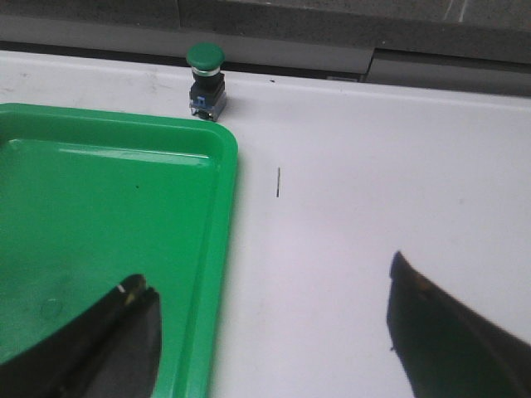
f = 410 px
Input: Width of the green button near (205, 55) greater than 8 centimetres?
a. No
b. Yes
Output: a.
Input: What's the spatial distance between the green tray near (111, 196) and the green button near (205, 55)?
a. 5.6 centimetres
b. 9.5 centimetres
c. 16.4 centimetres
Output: c.
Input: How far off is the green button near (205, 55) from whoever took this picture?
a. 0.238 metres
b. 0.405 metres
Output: b.
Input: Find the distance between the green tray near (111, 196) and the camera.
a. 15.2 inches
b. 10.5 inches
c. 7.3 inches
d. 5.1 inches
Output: a.
